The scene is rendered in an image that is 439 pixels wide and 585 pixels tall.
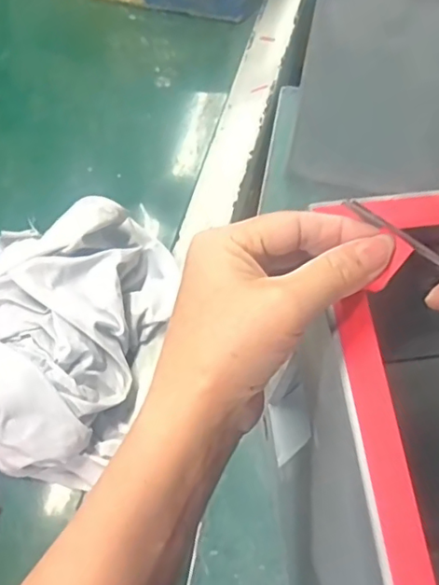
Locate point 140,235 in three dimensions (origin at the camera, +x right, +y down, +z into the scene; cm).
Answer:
(-8.0, -5.7, 59.8)

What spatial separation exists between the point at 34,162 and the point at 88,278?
0.617 feet

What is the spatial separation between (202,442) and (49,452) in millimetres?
305

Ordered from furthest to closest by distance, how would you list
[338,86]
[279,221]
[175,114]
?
[175,114] > [338,86] > [279,221]

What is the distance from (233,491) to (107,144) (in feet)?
1.290

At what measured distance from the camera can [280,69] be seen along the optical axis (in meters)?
0.694

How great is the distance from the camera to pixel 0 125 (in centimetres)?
67.6

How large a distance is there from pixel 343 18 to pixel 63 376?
1.181ft

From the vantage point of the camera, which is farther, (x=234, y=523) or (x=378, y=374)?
(x=234, y=523)

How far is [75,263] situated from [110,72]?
0.934 feet

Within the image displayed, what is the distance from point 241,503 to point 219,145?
37.8 cm

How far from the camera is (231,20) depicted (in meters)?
0.741

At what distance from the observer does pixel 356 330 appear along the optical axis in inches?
9.93

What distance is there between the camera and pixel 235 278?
21.9 centimetres

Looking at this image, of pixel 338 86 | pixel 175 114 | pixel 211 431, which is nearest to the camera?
pixel 211 431

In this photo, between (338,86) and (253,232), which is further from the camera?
(338,86)

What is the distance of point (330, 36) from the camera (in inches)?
18.64

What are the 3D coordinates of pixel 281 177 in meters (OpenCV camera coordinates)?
(0.069, -0.126, 0.659)

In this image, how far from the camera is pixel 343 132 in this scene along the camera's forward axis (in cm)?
55.6

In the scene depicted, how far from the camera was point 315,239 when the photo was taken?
241 millimetres

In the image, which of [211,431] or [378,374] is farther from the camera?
[378,374]

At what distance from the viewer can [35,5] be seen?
758 mm

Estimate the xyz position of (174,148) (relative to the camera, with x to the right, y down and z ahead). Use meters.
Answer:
(-0.050, -0.159, 0.661)
